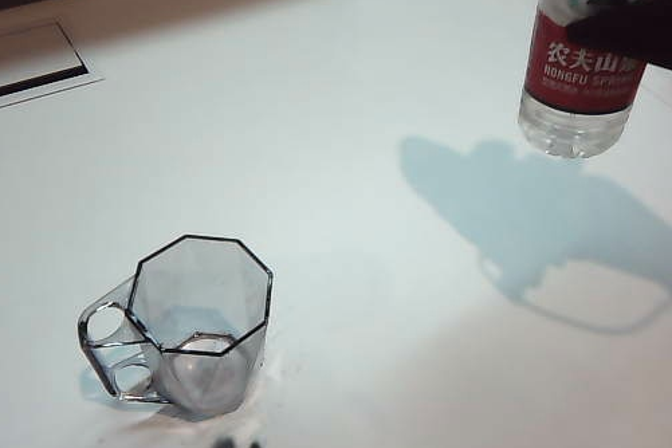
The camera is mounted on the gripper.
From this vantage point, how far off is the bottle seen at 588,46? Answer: I'd say 32.4 cm.
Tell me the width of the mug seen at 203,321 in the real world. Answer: Somewhere near 9.8 cm.
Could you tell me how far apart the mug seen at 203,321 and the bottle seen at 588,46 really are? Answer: About 29.0 cm, straight-line.
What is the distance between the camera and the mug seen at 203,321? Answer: About 42.2 cm from the camera.
